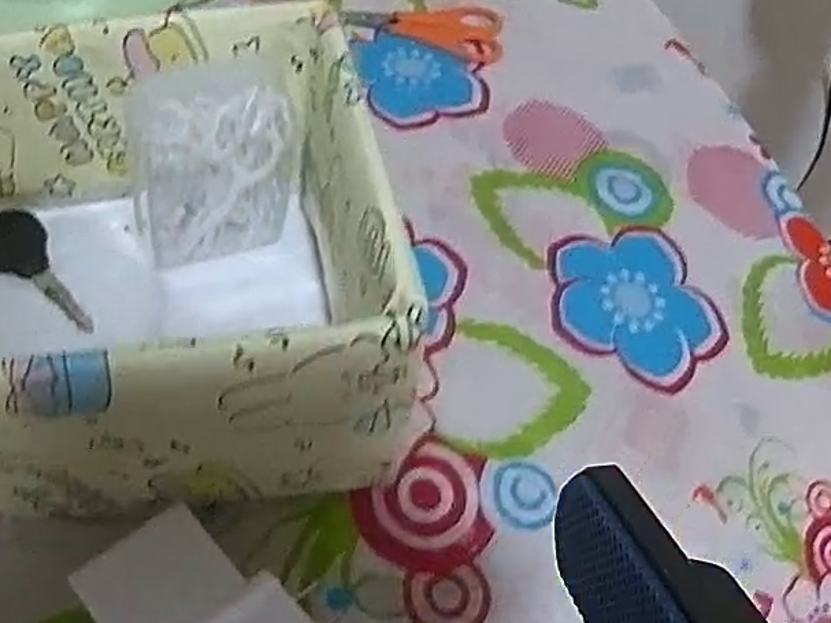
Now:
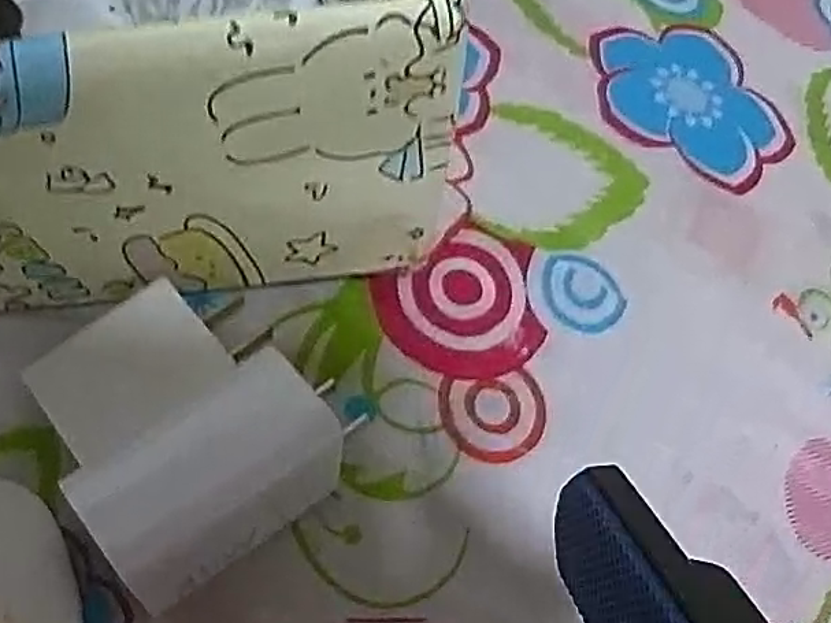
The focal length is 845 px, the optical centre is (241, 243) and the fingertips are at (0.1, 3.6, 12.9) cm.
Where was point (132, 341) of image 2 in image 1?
[157, 556]
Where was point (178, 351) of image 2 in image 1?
[195, 568]
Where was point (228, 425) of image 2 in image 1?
out of view
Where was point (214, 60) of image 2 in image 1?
[223, 374]
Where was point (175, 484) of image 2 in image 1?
out of view
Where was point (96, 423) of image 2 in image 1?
out of view
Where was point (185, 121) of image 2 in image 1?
[200, 410]
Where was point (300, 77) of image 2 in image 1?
[290, 380]
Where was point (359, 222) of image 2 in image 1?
[338, 461]
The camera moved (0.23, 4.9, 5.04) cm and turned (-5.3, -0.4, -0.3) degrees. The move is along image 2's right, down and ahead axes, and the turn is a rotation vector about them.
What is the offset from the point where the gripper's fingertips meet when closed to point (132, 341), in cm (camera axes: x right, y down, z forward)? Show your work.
Same point in image 1: (157, 556)
Lens distortion: too large to triangulate
Estimated depth ≈ 20.8 cm
Right of the camera = (x - centre x) · depth / focal length = (132 - 241) · 20.8 / 845 = -2.7 cm
Down from the camera = (y - centre y) · depth / focal length = (341 - 243) · 20.8 / 845 = 2.4 cm
Offset = (right, down, depth) - fingertips = (-2.7, 2.4, 20.8) - (0.1, 3.6, 12.9) = (-2.8, -1.2, 7.9) cm
Would the fingertips close on that exact spot? no
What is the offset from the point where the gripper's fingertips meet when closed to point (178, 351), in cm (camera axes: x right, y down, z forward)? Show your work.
Same point in image 1: (195, 568)
Lens distortion: too large to triangulate
Estimated depth ≈ 20.5 cm
Right of the camera = (x - centre x) · depth / focal length = (178 - 241) · 20.5 / 845 = -1.5 cm
Down from the camera = (y - centre y) · depth / focal length = (351 - 243) · 20.5 / 845 = 2.6 cm
Offset = (right, down, depth) - fingertips = (-1.5, 2.6, 20.5) - (0.1, 3.6, 12.9) = (-1.6, -1.0, 7.6) cm
Would the fingertips close on that exact spot? no
